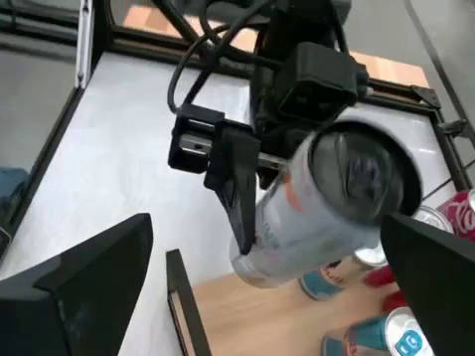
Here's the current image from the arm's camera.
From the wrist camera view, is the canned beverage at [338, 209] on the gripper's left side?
Nope.

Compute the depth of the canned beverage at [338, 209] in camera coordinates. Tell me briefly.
13.7 centimeters.

